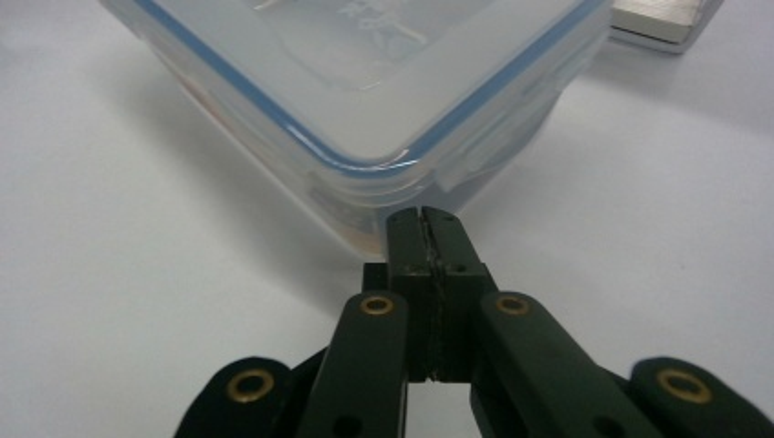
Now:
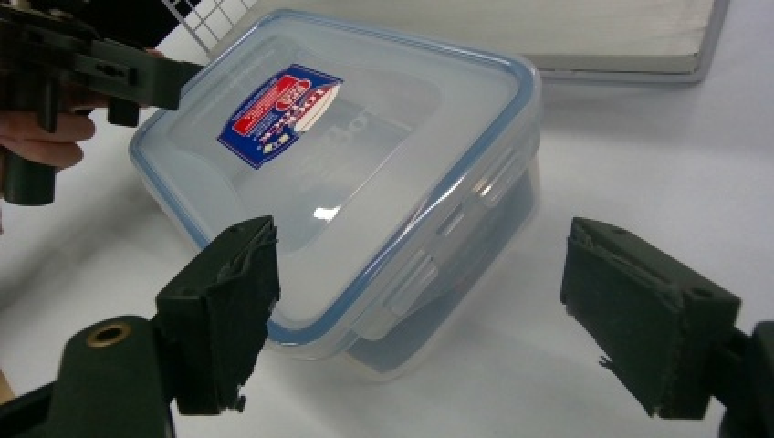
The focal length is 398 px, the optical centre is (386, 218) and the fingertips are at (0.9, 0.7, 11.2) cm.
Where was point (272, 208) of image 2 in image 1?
[320, 43]
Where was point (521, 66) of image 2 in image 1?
out of view
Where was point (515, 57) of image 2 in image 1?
out of view
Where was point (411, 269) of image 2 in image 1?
[493, 125]
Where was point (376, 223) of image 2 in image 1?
[458, 73]
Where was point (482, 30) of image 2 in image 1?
out of view
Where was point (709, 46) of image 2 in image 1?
[701, 24]
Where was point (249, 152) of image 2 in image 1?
out of view
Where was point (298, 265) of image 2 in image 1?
[366, 102]
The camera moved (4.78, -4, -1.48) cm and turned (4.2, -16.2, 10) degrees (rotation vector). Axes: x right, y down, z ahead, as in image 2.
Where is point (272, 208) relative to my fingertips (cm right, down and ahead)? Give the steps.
Match in image 1: (320, 43)
Lens distortion: small
With the camera's turn undone = (320, 43) rotated by (-4.2, 16.2, -10) degrees = (407, 83)
Disparity in x = 407 - 272 = 135 px
Pixels from centre = 407 - 386 = 21 px
Depth = (focal length * move right - pixels from centre * move ahead) / disparity = (398 * 4.78 - 21 * (-1.48)) / 135 = (1902.44 - (-31.08)) / 135 = 1933.52 / 135 = 14.3 cm
Right of the camera = (x - centre x) * depth / focal length = (272 - 386) * 14.3 / 398 = -4.1 cm
Down from the camera = (y - centre y) * depth / focal length = (208 - 218) * 14.3 / 398 = -0.4 cm
From the fingertips = (right, down, depth) - fingertips = (-4.1, -0.4, 14.3) - (0.9, 0.7, 11.2) = (-5.0, -1.1, 3.1) cm
Between the fingers? no
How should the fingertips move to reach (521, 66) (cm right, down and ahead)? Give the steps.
Match in image 1: out of view, so can't triangulate
Estimated depth ~ 13.1 cm
Right of the camera = (x - centre x) * depth / focal length = (521 - 386) * 13.1 / 398 = 4.4 cm
Down from the camera = (y - centre y) * depth / focal length = (66 - 218) * 13.1 / 398 = -5.0 cm
From the fingertips = (right, down, depth) - fingertips = (4.4, -5.0, 13.1) - (0.9, 0.7, 11.2) = (3.5, -5.7, 1.9) cm
Between the fingers? no
